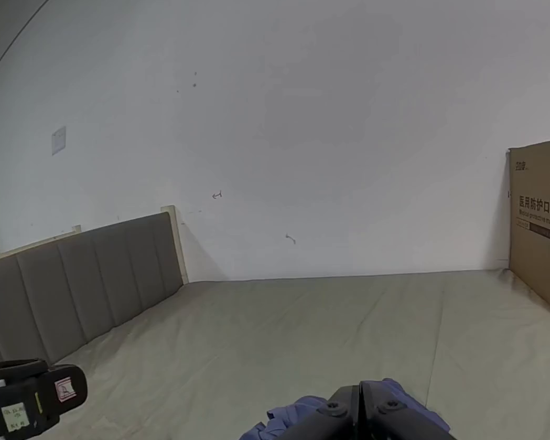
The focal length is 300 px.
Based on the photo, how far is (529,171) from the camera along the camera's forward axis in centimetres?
73.0

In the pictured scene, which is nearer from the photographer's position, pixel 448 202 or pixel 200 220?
pixel 448 202

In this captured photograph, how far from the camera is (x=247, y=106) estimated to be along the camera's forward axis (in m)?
1.27

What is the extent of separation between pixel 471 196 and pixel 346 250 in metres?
0.55

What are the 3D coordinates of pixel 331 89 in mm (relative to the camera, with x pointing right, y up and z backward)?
(197, 527, -1127)

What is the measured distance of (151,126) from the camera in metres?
1.48

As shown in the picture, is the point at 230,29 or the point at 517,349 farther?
the point at 230,29

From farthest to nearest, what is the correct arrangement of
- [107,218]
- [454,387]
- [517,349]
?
[107,218] > [517,349] > [454,387]

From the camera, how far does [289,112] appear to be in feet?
3.95

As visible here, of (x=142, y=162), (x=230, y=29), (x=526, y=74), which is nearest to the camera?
(x=526, y=74)

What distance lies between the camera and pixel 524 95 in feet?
2.71

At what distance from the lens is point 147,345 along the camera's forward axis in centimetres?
80.0

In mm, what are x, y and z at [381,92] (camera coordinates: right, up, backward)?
(384, 512, -1053)

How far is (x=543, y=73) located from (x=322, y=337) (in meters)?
1.31

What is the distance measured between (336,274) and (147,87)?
1.38 m

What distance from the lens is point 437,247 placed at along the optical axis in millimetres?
1047

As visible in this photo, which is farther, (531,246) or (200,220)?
(200,220)

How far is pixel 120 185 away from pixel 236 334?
1236 millimetres

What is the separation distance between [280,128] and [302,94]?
0.17 meters

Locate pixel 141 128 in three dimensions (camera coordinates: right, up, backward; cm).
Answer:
(-73.5, 49.1, -150.4)

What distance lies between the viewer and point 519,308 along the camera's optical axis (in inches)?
23.62

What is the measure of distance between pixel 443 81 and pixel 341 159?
515 millimetres

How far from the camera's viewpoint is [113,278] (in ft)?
3.45
